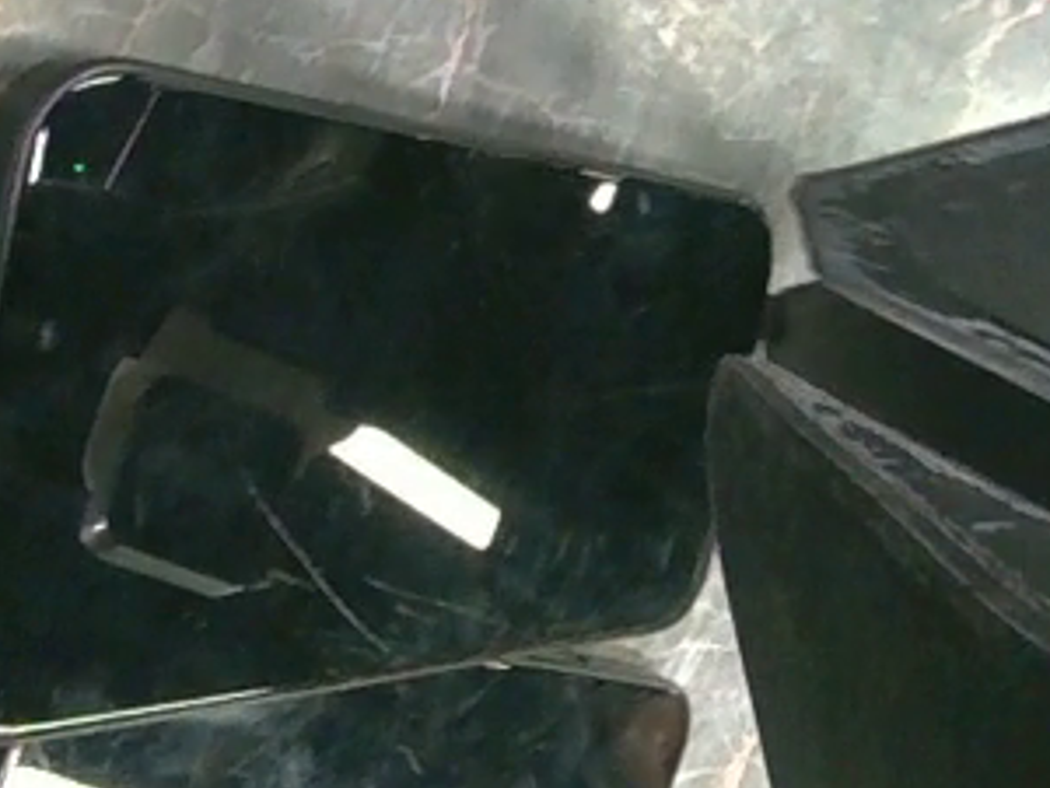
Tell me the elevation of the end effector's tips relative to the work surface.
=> About 3.0 cm
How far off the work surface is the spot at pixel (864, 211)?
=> About 4.9 cm
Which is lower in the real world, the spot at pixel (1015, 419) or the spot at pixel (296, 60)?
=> The spot at pixel (296, 60)
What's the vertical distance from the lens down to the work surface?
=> About 13.4 cm
